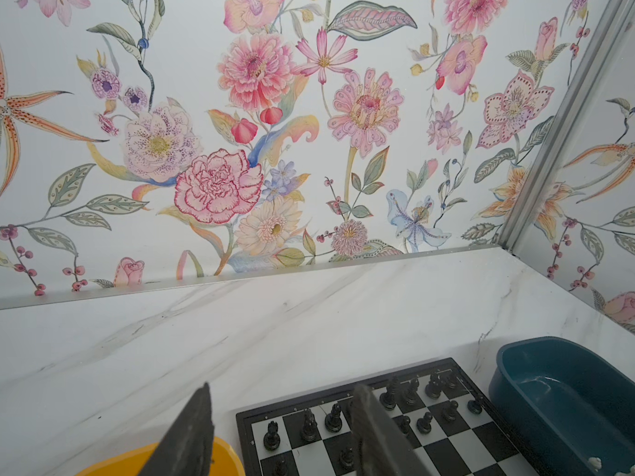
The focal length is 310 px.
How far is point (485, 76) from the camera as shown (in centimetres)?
65.2

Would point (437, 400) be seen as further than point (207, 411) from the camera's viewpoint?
Yes

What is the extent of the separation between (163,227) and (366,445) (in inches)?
21.10

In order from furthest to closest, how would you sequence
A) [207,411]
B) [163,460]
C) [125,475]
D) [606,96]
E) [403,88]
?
[606,96]
[403,88]
[125,475]
[207,411]
[163,460]

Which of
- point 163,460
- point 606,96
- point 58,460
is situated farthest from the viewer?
point 606,96

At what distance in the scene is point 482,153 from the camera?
2.452ft

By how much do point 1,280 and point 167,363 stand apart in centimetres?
32.8

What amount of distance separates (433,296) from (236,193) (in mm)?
420

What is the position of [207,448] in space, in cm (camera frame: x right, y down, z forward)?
(-3.2, 5.6, 8.7)

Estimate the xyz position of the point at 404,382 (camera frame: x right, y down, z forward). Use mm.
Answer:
(112, 179, 436)

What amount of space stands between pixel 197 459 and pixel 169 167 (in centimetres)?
49.4

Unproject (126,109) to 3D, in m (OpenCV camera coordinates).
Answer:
(-0.285, -0.179, 0.427)

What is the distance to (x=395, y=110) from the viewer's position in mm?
613

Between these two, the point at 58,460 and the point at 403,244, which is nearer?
the point at 58,460

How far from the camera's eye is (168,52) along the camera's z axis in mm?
417

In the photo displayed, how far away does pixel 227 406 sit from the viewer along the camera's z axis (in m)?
0.382

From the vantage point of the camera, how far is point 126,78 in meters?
0.409

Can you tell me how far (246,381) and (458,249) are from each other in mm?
637

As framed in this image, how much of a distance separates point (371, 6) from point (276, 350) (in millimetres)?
528

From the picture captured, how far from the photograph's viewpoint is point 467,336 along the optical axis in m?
0.560

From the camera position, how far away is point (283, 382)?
424 mm

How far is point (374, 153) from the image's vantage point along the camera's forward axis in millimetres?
642

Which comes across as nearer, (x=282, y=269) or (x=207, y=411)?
(x=207, y=411)
